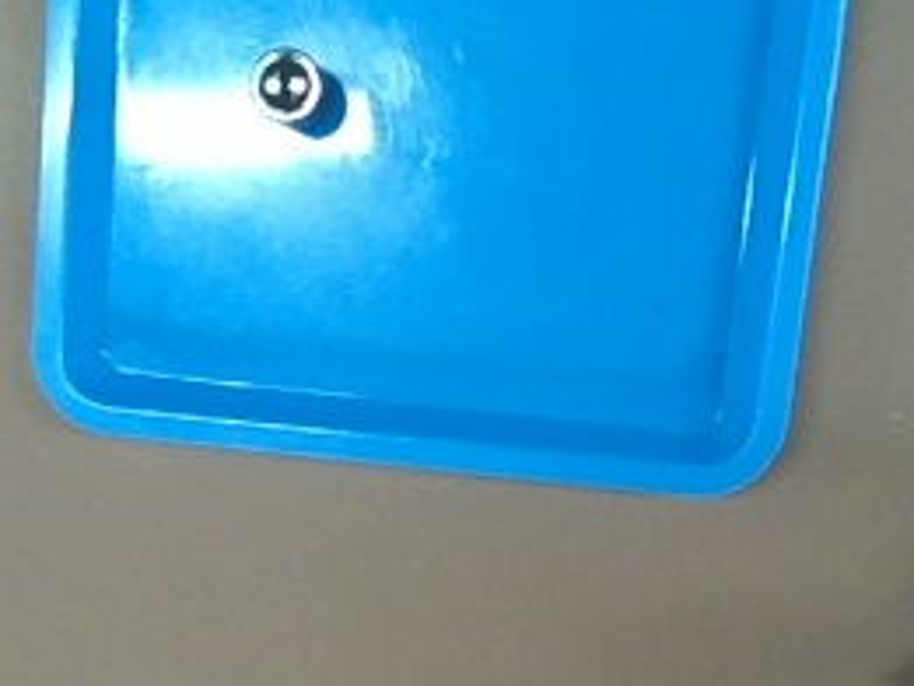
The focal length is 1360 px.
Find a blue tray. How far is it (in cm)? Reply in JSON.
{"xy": [558, 148], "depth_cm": 60.3}
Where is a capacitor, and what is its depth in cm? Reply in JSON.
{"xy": [285, 85], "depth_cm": 55.3}
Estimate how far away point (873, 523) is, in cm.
62.8
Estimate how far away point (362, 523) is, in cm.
63.6
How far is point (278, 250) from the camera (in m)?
0.614
